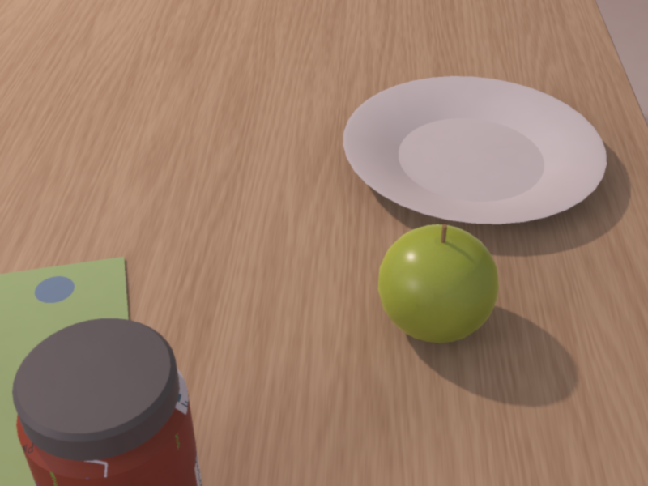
what depth is the jar at (105,408) at
(Unit: inches)
12.0
which is deeper the plate at (475,150) or the spot at pixel (583,34)
spot at pixel (583,34)
Can you see whether the spot at pixel (500,62) or the spot at pixel (477,197) is farther from the camera?
spot at pixel (500,62)
is the spot at pixel (504,185) closer than 50 inches to the camera
Answer yes or no.
Yes.
Depth order question: does the spot at pixel (328,319) come after the spot at pixel (580,89) going away from the camera? Answer yes or no.
No.
How far does the camera sit from the spot at pixel (399,310) in inches?
17.1
